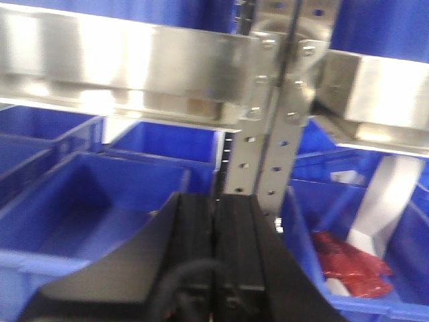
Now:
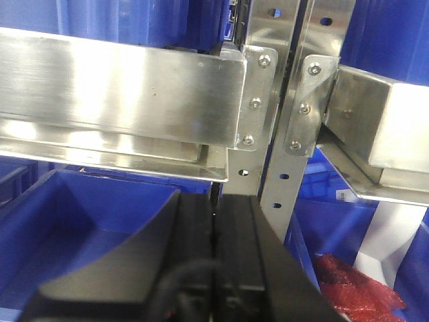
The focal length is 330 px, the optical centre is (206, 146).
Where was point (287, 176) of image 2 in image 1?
[286, 143]
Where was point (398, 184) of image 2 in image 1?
[371, 138]
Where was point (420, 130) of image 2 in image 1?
[385, 92]
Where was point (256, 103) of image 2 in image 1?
[260, 80]
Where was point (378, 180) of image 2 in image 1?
[355, 135]
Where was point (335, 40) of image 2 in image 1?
[324, 29]
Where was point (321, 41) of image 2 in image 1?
[313, 29]
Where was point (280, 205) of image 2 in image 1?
[279, 169]
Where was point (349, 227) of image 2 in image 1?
[343, 205]
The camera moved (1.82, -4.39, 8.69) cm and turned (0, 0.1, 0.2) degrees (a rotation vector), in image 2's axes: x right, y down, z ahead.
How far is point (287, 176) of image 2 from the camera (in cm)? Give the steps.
In image 1: (286, 143)
Lens distortion: small
Corrected for the turn = (286, 143) rotated by (0, -0.1, -0.2) degrees = (285, 143)
Shift in y = 143 − 176 = -33 px
Pixels from centre = 143 − 146 = -3 px
Depth = (focal length × move down − pixels from centre × move ahead) / shift = (330 × (-4.39) − (-3) × 8.69) / (-33) = (-1448.7 − (-26.07)) / (-33) = -1422.63 / (-33) = 43.1 cm
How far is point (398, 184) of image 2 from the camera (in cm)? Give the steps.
In image 1: (371, 138)
Lens distortion: small
Corrected for the turn = (371, 138) rotated by (0, -0.1, -0.2) degrees = (370, 137)
Shift in y = 137 − 184 = -47 px
Pixels from centre = 137 − 146 = -9 px
Depth = (focal length × move down − pixels from centre × move ahead) / shift = (330 × (-4.39) − (-9) × 8.69) / (-47) = (-1448.7 − (-78.21)) / (-47) = -1370.49 / (-47) = 29.2 cm
